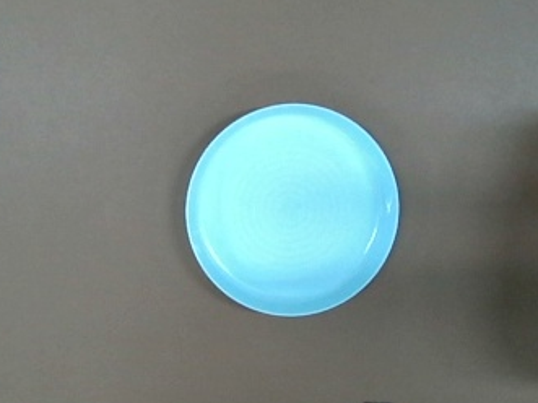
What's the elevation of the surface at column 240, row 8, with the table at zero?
It's 0 millimetres up.

